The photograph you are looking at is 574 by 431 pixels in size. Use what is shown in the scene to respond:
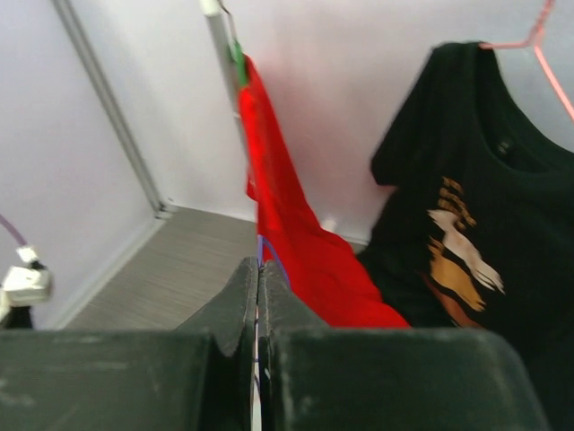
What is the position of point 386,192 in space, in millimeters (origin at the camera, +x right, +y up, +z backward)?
(187, 43, -750)

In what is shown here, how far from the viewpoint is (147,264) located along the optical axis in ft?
2.908

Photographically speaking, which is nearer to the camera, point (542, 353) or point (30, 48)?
point (542, 353)

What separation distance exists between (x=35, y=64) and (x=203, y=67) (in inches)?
13.29

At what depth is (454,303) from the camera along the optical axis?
0.550 metres

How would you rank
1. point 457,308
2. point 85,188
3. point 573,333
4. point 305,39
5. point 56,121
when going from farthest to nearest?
1. point 85,188
2. point 56,121
3. point 305,39
4. point 457,308
5. point 573,333

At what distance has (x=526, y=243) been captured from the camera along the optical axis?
0.372 meters

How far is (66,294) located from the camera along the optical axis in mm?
878

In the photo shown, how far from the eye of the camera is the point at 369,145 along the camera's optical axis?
699 millimetres

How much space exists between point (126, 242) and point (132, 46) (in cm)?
49.9

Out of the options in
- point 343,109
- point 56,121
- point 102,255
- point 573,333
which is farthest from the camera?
point 102,255

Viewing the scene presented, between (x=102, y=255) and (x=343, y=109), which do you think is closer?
(x=343, y=109)

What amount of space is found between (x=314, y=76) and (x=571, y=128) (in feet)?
1.232

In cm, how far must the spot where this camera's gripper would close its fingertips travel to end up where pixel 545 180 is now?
30.2

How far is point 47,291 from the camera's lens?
44.0 cm

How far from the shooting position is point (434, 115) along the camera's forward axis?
1.759ft

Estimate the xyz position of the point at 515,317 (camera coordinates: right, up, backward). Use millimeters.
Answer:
(237, -106, -415)

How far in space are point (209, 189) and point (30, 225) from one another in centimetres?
39.9

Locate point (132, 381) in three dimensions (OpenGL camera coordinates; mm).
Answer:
(-13, -14, -31)

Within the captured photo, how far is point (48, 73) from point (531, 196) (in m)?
0.857

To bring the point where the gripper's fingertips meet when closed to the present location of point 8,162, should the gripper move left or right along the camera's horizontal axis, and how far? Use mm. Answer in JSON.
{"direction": "left", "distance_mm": 529}

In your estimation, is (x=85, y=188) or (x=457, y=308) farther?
(x=85, y=188)

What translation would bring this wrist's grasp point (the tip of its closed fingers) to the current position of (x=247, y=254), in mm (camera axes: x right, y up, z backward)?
(-76, -66, -706)

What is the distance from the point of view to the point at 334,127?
705 mm

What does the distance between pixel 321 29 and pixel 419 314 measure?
474mm

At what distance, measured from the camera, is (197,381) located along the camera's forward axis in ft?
0.118

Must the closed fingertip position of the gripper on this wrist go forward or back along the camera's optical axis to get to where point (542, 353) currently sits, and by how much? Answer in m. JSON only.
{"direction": "forward", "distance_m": 0.192}
